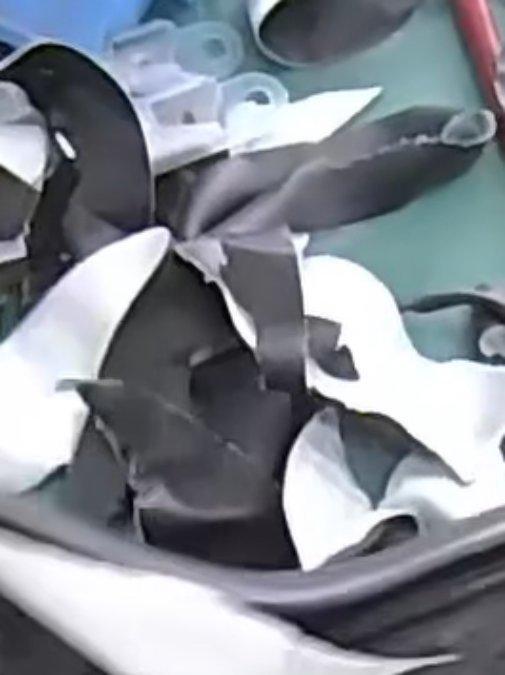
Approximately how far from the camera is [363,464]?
346mm

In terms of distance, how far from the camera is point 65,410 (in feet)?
1.160

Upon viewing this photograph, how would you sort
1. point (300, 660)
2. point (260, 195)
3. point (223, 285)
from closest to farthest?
point (300, 660) → point (223, 285) → point (260, 195)

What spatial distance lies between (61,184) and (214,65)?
0.247ft

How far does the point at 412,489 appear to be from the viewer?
335mm

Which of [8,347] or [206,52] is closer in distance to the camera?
[8,347]

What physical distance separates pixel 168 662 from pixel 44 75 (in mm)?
207

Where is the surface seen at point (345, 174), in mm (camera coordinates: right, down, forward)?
(28, -48, 370)

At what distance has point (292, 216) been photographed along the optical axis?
36.9 centimetres

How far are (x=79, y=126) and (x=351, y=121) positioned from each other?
0.087m

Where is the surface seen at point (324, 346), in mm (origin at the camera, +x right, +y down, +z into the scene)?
(19, 2, 330)

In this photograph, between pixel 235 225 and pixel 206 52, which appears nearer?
pixel 235 225

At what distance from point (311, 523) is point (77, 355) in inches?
3.28

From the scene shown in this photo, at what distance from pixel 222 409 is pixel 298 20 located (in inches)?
5.18

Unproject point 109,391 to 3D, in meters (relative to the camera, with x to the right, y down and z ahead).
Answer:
(-0.038, 0.014, 0.343)

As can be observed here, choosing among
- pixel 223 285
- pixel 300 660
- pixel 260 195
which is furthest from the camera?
pixel 260 195

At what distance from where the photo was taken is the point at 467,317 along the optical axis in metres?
0.363

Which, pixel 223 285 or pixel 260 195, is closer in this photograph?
pixel 223 285

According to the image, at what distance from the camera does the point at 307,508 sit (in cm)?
32.4

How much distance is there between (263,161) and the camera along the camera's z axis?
380mm

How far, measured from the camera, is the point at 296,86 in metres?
0.398

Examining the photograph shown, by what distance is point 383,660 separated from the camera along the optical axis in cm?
23.8

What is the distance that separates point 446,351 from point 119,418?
3.73 inches
